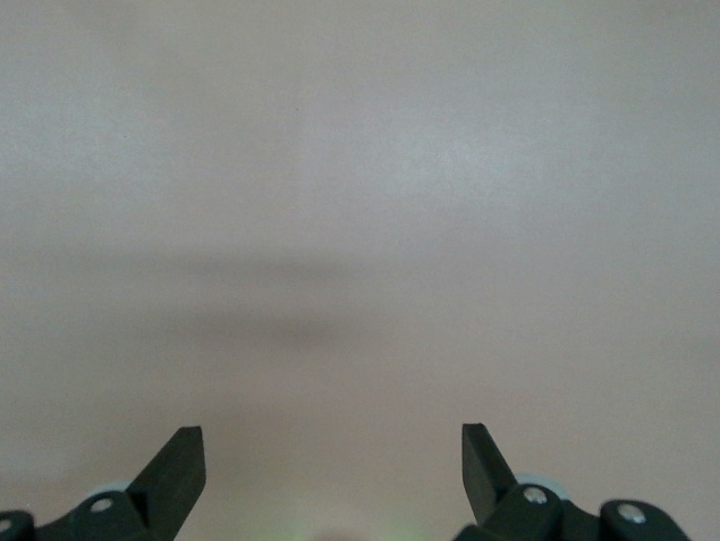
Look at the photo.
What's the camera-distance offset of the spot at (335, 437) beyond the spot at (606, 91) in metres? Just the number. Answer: 0.094
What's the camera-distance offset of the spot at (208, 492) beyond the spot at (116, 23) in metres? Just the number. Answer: 0.111
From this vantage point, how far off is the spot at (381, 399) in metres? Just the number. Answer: 0.656
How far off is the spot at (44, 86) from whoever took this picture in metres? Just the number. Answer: 0.596
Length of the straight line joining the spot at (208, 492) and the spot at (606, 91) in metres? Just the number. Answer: 0.827
